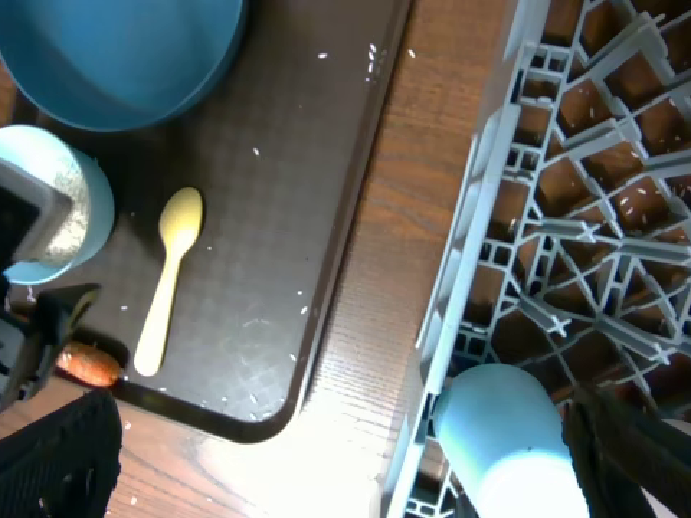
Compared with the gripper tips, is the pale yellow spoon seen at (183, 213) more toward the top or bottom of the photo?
top
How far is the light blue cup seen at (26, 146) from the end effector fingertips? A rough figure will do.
372 millimetres
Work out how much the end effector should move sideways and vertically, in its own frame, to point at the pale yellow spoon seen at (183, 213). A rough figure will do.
left 121 millimetres and down 51 millimetres
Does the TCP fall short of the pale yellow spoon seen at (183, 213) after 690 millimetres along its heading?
no
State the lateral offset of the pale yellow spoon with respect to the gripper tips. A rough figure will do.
left 121 millimetres
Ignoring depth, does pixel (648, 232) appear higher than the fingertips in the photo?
yes
